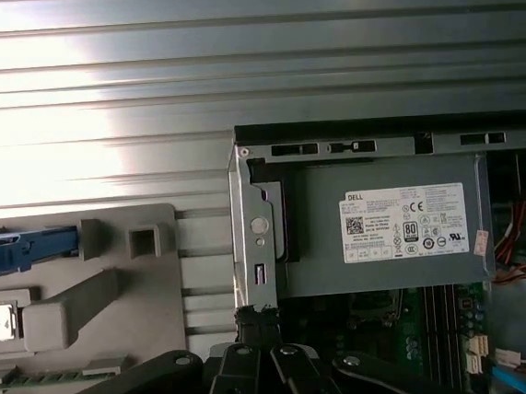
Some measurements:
Query: Need depth of the white sticker at 408,222 from the camera. In centimeters, please.
Result: 21.9 centimeters
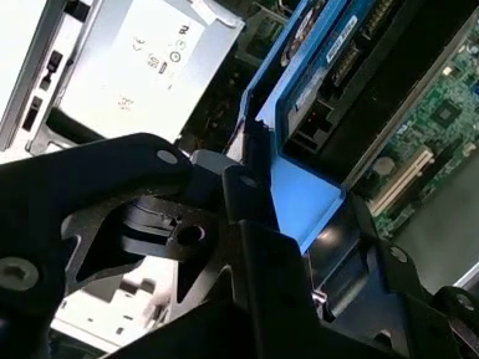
Query: Need depth of the white sticker at 158,37 from the camera. In centimeters, please.
Result: 29.6 centimeters
